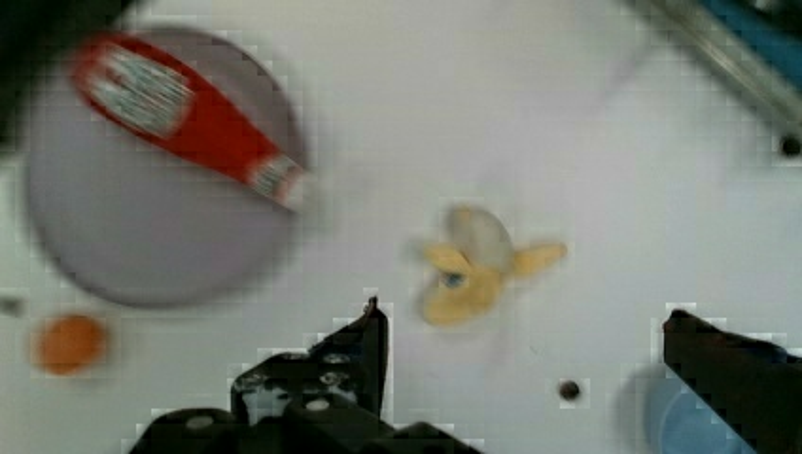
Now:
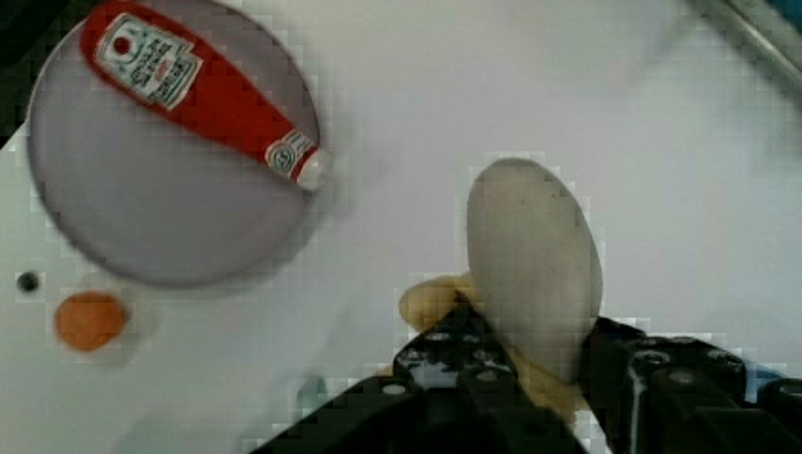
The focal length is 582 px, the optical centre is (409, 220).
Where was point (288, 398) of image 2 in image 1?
hidden
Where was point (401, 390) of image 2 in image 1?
on the gripper
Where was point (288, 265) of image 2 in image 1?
[273, 281]
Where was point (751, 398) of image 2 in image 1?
on the gripper
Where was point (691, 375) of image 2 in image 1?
on the gripper
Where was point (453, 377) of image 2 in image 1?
on the gripper
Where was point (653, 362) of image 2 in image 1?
on the gripper
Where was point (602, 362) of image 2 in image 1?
on the gripper
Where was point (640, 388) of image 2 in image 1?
on the gripper
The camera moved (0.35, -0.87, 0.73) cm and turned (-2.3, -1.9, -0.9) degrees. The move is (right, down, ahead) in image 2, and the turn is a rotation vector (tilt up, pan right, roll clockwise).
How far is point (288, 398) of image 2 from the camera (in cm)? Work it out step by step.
In image 1: hidden, so can't triangulate
Depth by eye ≈ 49.4 cm
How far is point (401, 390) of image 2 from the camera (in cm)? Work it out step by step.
In image 1: it moves with the camera, so can't triangulate
Depth by eye ≈ 10.7 cm
